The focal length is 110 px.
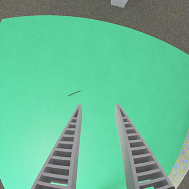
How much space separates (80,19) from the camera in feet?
1.17

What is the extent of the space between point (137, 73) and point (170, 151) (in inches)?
18.40

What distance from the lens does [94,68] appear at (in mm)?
379

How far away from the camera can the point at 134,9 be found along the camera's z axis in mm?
1133

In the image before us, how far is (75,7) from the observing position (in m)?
1.05

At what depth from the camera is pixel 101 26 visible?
368 millimetres

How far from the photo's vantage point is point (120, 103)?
400mm

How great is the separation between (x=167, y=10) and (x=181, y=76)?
165.5 centimetres

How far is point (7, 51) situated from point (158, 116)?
685 millimetres

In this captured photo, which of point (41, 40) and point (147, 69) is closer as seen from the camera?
point (41, 40)

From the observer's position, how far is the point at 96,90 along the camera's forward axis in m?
0.39

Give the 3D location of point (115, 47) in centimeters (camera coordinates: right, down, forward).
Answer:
(7.9, -17.2, 38.1)

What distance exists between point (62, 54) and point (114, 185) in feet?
2.11

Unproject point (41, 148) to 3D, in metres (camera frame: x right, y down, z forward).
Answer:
(-0.213, 0.217, 0.381)

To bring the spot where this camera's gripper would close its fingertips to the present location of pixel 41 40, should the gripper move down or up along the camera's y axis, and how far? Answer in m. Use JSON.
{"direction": "up", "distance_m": 0.218}

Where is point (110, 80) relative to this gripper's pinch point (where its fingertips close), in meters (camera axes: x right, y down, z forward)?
(0.049, -0.067, 0.259)

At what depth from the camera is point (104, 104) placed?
393 mm

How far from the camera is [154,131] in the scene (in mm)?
430

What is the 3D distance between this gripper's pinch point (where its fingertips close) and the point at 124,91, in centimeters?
28.9

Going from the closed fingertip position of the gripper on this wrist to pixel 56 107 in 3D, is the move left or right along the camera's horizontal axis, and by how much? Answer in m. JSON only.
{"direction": "left", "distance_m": 0.136}

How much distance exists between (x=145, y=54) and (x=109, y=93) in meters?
0.21

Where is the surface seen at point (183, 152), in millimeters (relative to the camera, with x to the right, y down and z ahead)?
(518, 334, 451)

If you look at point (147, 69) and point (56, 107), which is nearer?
point (56, 107)

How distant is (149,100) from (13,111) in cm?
53.8
